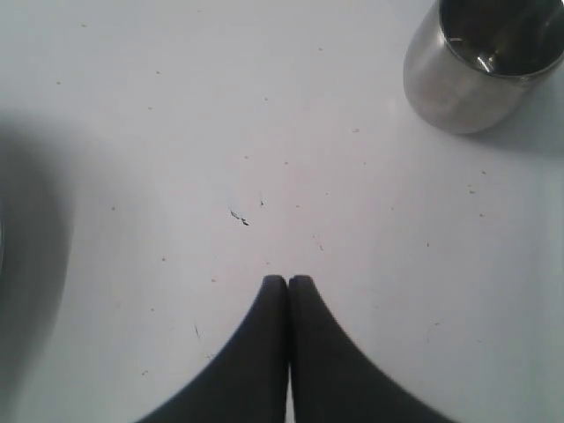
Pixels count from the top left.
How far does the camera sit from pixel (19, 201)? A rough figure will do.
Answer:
The depth is 11 inches.
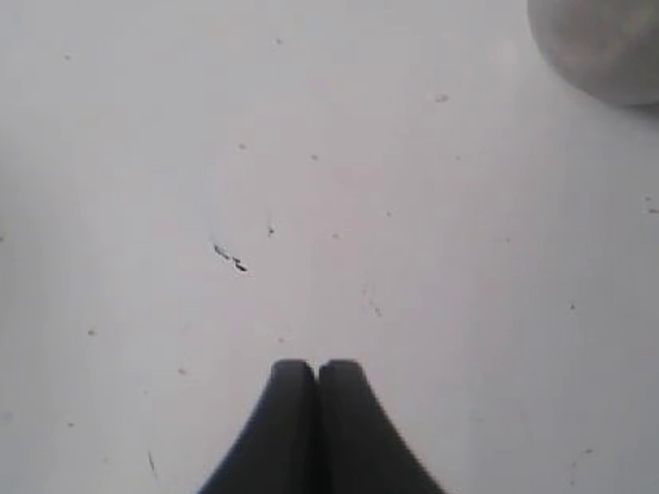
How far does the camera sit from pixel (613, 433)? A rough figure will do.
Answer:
The depth is 10 inches.
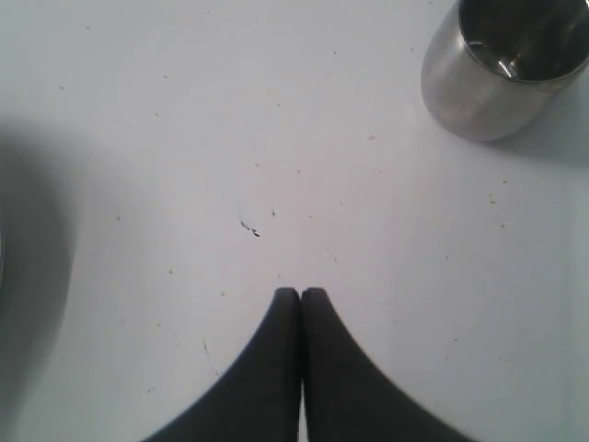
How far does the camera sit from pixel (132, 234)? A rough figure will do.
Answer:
The depth is 11 inches.
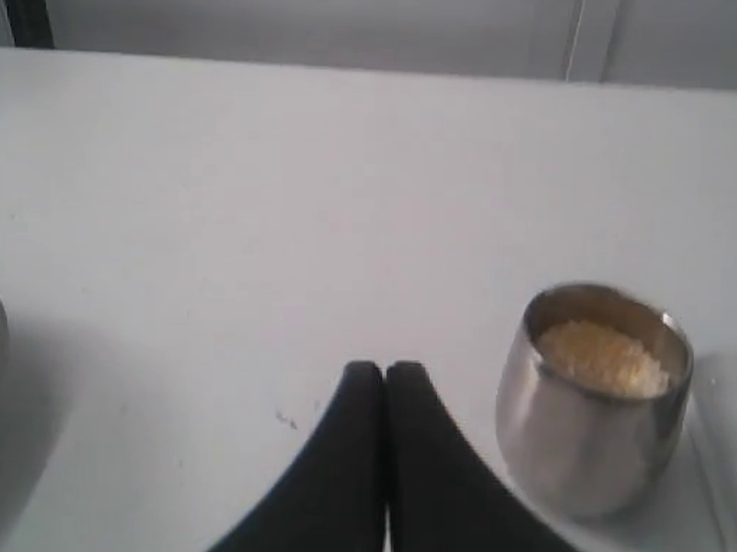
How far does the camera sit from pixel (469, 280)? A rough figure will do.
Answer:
The depth is 17 inches.
